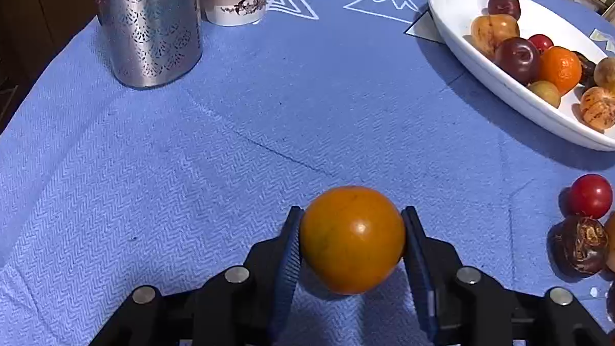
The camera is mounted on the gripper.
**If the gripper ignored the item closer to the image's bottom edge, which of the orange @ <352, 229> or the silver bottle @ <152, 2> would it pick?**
the silver bottle

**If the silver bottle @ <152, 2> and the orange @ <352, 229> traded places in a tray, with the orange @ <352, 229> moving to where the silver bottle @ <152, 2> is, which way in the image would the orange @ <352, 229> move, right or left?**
left

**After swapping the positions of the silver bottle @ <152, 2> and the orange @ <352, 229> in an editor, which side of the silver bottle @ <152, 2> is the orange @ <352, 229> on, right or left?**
left

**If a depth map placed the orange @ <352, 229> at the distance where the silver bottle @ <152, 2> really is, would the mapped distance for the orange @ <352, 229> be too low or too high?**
too high

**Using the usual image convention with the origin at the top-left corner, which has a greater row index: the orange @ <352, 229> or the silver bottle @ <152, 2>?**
the orange

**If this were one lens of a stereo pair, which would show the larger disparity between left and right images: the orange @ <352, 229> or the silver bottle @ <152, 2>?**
the orange

